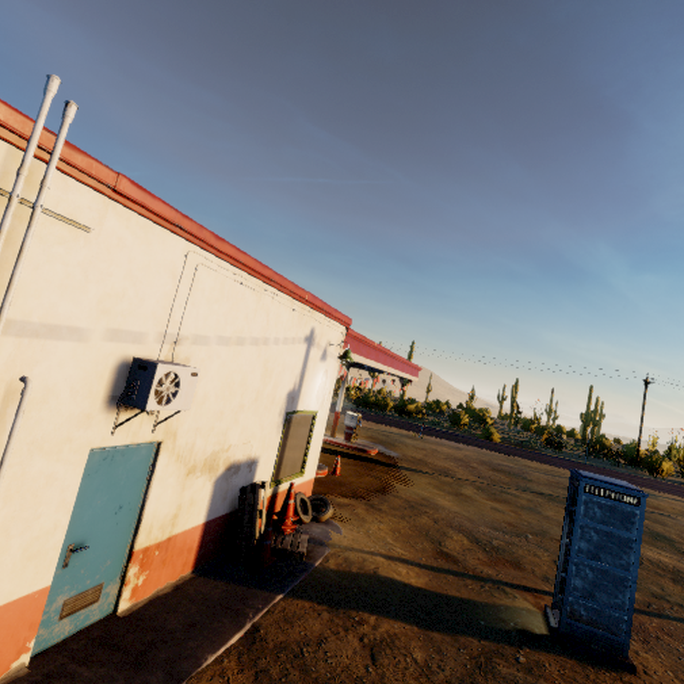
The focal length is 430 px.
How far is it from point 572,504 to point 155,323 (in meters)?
8.16

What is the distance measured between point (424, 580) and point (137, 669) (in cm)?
559

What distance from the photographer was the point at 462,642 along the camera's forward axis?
6959mm

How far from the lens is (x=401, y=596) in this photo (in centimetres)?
792

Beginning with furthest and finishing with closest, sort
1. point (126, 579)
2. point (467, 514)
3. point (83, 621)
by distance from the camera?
point (467, 514) → point (126, 579) → point (83, 621)

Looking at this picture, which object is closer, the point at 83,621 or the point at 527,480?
the point at 83,621

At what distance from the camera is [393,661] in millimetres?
6126

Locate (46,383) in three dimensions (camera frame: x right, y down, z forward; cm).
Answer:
(-282, 39, 415)

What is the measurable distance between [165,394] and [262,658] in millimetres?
3466

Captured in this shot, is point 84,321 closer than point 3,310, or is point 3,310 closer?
point 3,310

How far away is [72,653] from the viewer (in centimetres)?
493

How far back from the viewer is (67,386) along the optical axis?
4.36 m

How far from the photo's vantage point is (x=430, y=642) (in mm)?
6805

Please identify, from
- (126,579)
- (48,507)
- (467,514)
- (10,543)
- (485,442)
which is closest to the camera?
(10,543)

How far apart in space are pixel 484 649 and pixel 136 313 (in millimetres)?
6965

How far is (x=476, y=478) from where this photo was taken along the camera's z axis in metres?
20.9

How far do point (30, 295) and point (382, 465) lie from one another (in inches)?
696

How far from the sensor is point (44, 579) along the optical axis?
460 centimetres

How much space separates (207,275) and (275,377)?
9.91ft

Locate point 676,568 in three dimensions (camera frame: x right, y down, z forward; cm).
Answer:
(961, 644, 1306)

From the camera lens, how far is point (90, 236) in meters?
4.23

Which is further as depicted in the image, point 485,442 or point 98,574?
point 485,442

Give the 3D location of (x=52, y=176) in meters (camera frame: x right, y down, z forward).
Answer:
(-2.52, -1.44, 3.65)
